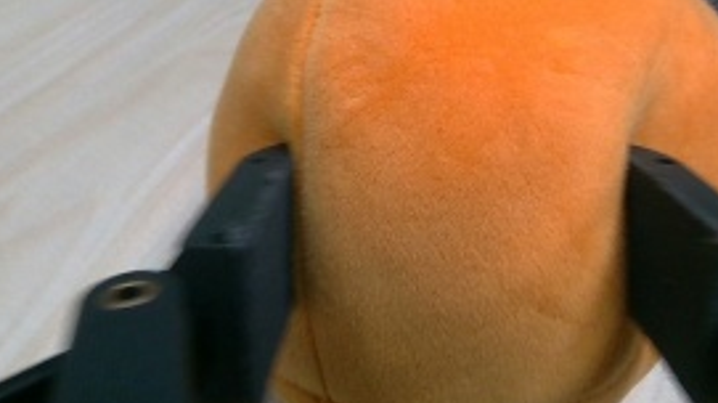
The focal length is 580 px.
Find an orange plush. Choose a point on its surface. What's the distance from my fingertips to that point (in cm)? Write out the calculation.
Where the fingertips would meet: at (451, 184), depth ≈ 11.4 cm
Orange plush: at (478, 67), depth ≈ 8.4 cm
Ahead = object depth - fingertip depth = 8.4 - 11.4 = -3.0 cm
Right of the fingertips ≈ 0.1 cm
Down from the fingertips ≈ -1.9 cm
Straight-line distance = sqrt(ahead^2 + right^2 + down^2) = sqrt((-3.0)^2 + 0.1^2 + (-1.9)^2) = 3.6 cm
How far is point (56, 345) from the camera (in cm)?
14.8
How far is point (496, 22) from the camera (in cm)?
8.6
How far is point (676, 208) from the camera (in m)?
0.076
